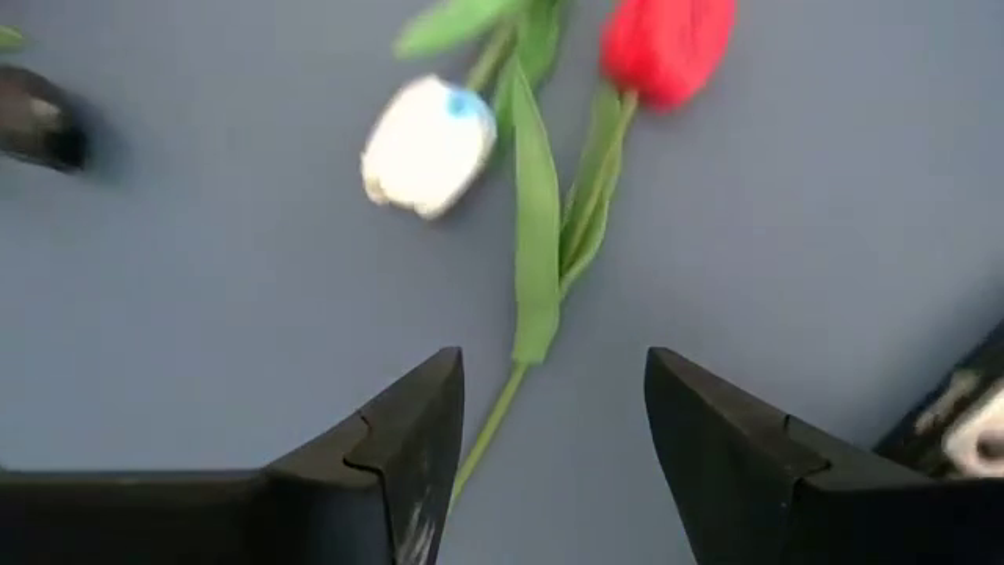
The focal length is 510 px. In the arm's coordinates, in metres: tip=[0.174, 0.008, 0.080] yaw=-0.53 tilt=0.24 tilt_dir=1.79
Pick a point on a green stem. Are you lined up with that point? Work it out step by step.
Green stem: pixel (535, 283)
Where the gripper would land: (574, 291)
Gap right in the picture ~ -0.015 m
Gap up in the picture ~ 0.004 m
Picture right, in the arm's axes = (cos(yaw), sin(yaw)) = (cos(-0.53), sin(-0.53)) = (0.863, -0.506)
Picture up, in the arm's axes = (-sin(yaw), cos(yaw)) = (0.506, 0.863)
Move = gap right * picture right + gap up * picture up = -0.015 * (0.863, -0.506) + 0.004 * (0.506, 0.863) = (-0.011, 0.011) m
Target = tip + move = (0.174, 0.008) + (-0.011, 0.011) = (0.163, 0.019) m
Distance to move = sqrt((-0.011)**2 + 0.011**2) = 0.016 m
Lined up (within 0.02 m)? 0.016 < 0.02, so yes
